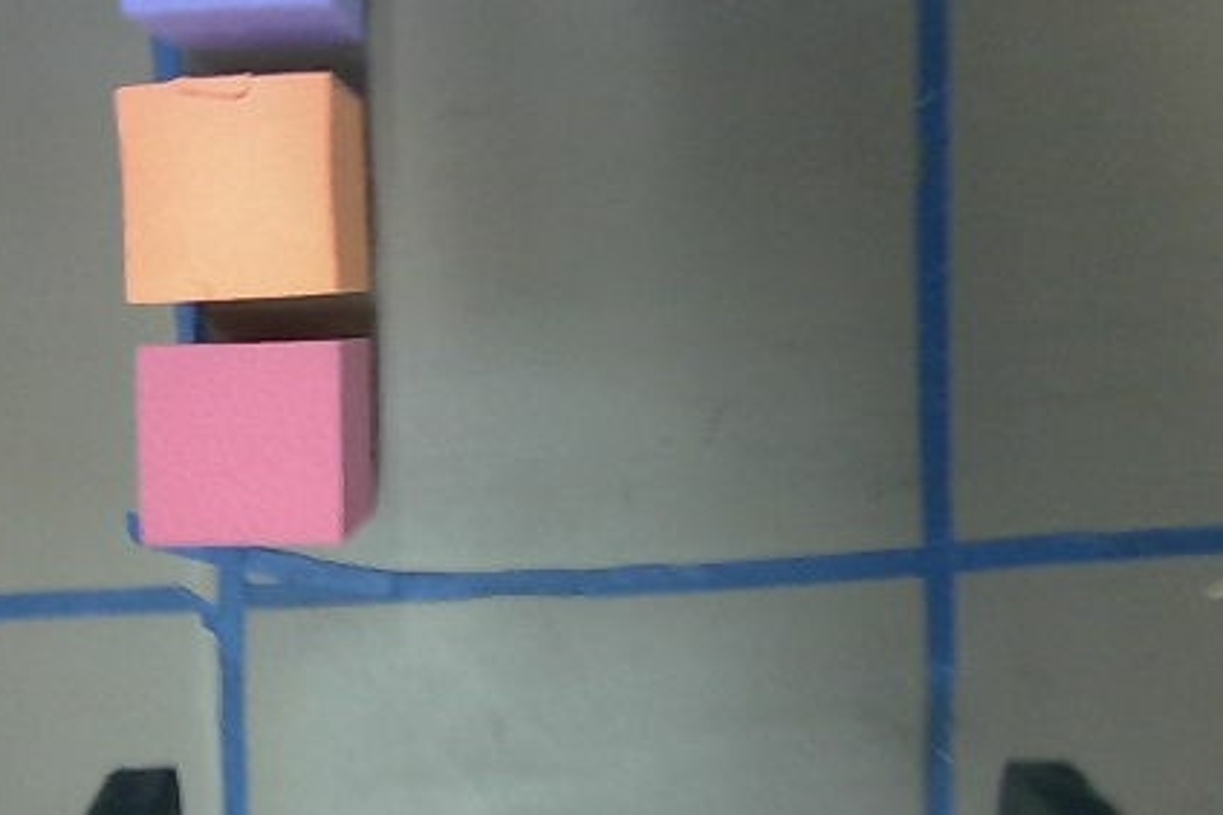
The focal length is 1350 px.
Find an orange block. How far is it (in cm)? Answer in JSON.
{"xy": [241, 166], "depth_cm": 37.9}
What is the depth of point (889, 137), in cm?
42.1
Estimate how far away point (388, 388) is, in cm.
44.4
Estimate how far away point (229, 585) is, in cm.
45.8
